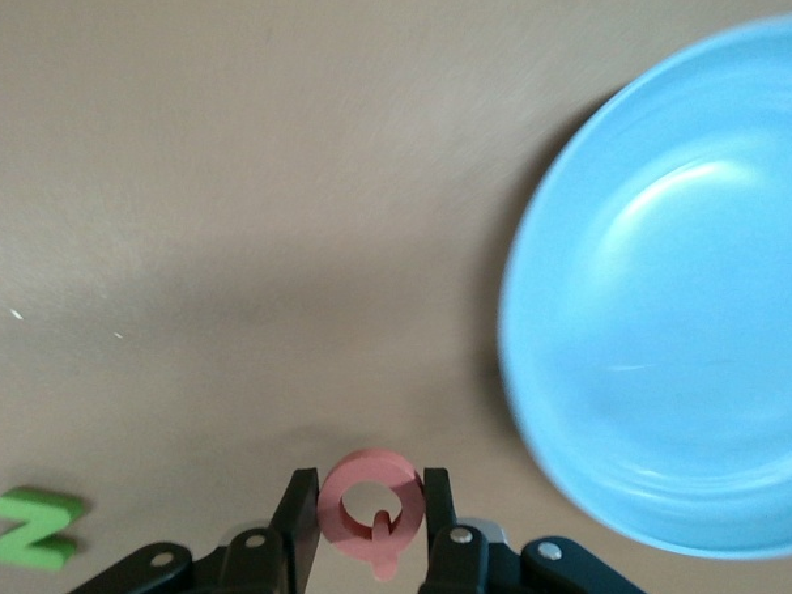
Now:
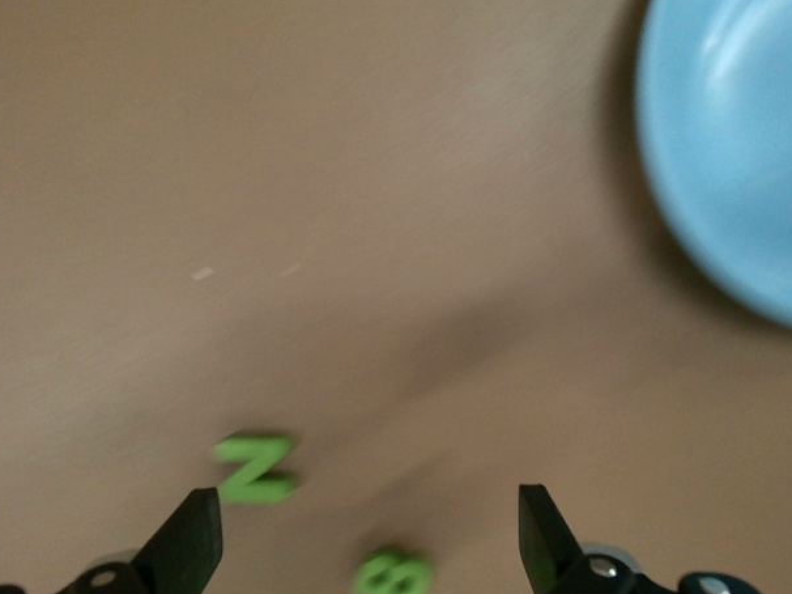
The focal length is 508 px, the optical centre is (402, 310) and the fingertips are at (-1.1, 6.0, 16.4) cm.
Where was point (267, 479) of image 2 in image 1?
[47, 543]
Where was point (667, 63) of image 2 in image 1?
[543, 241]
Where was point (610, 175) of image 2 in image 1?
[469, 326]
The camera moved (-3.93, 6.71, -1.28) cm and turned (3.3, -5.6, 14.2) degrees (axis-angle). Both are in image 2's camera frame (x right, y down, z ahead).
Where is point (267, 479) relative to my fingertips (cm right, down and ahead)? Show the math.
Same point in image 1: (47, 543)
Lens distortion: small
Without the rotation = (47, 543) rotated by (-3.3, 5.6, -14.2) degrees = (174, 638)
Shift in y = 638 - 479 = 159 px
Pixels from centre = 638 - 310 = 328 px
Depth = (focal length · move down - pixels from centre · move ahead) / shift = (508 · 6.71 - 328 · (-1.28)) / 159 = (3408.68 - (-419.84)) / 159 = 3828.52 / 159 = 24.1 cm
Right of the camera = (x - centre x) · depth / focal length = (267 - 402) · 24.1 / 508 = -6.4 cm
Down from the camera = (y - centre y) · depth / focal length = (479 - 310) · 24.1 / 508 = 8.0 cm
From the fingertips = (right, down, depth) - fingertips = (-6.4, 8.0, 24.1) - (-1.1, 6.0, 16.4) = (-5.3, 2.0, 7.7) cm
Between the fingers? no
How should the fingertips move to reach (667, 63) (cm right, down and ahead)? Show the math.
Same point in image 1: (543, 241)
Lens distortion: small
Without the rotation = (543, 241) rotated by (-3.3, 5.6, -14.2) degrees = (578, 229)
Shift in y = 229 - 63 = 166 px
Pixels from centre = 229 - 310 = -81 px
Depth = (focal length · move down - pixels from centre · move ahead) / shift = (508 · 6.71 - (-81) · (-1.28)) / 166 = (3408.68 - 103.68) / 166 = 3305 / 166 = 19.9 cm
Right of the camera ≈ 10.5 cm
Down from the camera ≈ -9.8 cm
From the fingertips = (right, down, depth) - fingertips = (10.5, -9.8, 19.9) - (-1.1, 6.0, 16.4) = (11.6, -15.8, 3.5) cm
Between the fingers? no
